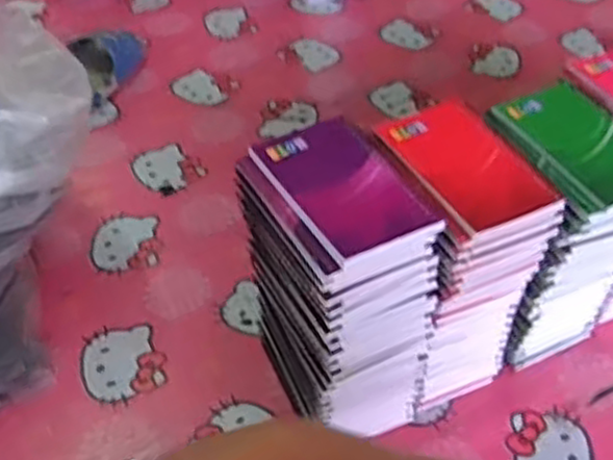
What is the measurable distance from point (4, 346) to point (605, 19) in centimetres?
101.9

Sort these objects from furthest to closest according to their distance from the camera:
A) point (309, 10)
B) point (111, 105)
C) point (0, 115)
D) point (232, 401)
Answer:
point (309, 10) → point (111, 105) → point (232, 401) → point (0, 115)

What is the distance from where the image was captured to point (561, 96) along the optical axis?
637mm

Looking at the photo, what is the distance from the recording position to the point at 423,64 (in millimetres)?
1101

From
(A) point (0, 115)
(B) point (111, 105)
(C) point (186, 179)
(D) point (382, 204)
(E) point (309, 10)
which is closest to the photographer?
(D) point (382, 204)

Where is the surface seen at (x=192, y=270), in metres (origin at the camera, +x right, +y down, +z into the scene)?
(-0.120, 0.042, 0.810)

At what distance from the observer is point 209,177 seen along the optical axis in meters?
0.91

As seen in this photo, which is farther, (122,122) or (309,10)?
(309,10)

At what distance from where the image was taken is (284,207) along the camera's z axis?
1.753 feet

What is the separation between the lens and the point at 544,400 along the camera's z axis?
722 millimetres

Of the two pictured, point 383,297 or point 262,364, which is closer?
point 383,297

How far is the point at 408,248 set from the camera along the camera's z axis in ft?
1.73

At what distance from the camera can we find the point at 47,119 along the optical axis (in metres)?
0.62

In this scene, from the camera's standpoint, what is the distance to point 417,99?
3.438ft

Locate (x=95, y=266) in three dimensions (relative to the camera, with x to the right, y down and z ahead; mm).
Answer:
(-222, 39, 809)

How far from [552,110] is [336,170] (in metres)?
0.20

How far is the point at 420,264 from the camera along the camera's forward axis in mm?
542

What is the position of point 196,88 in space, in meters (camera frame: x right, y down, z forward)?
(-0.149, -0.191, 1.039)

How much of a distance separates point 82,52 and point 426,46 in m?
0.49

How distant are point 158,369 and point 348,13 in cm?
70.8

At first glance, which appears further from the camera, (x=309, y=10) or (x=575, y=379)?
(x=309, y=10)

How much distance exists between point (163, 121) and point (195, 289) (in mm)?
299

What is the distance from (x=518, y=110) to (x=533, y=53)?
559 millimetres
